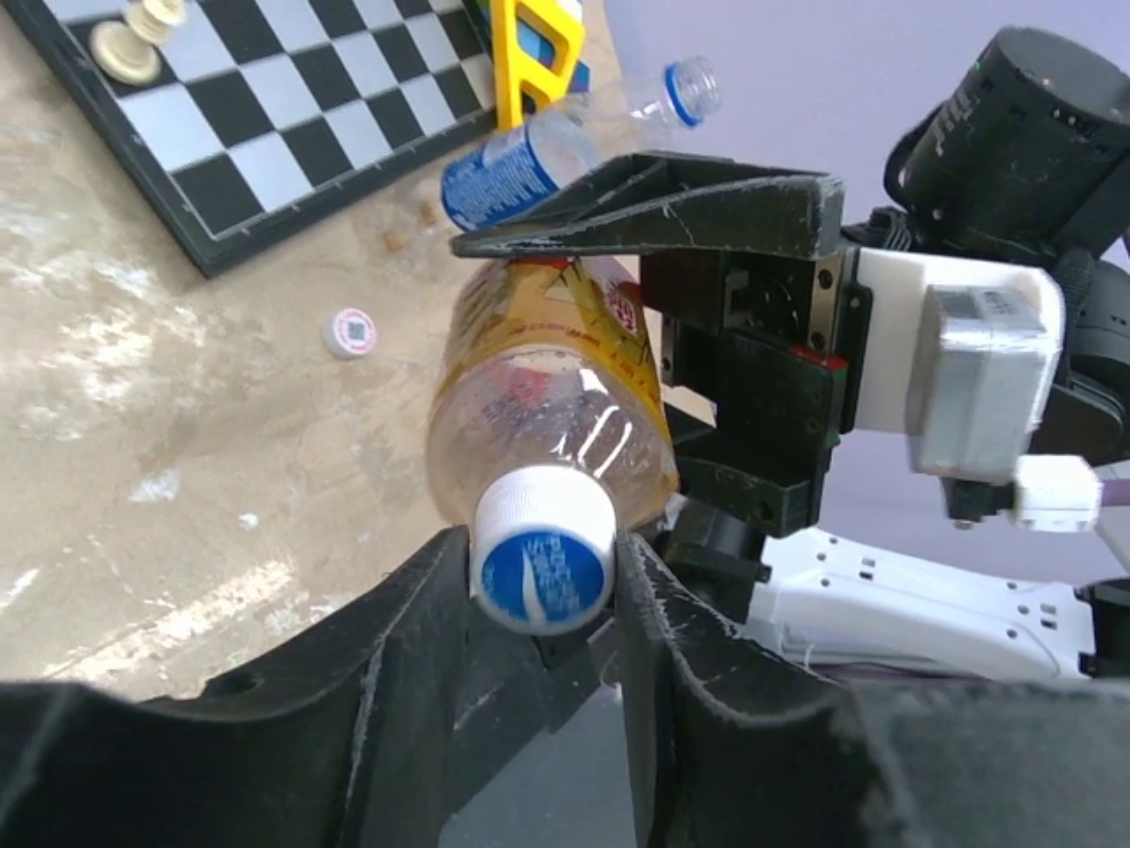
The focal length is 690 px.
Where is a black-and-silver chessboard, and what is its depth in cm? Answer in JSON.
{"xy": [285, 110], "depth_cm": 38.3}
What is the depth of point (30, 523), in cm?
28.9
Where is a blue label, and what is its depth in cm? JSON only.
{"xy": [551, 564], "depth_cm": 13.3}
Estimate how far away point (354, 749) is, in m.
0.065
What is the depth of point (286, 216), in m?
0.378
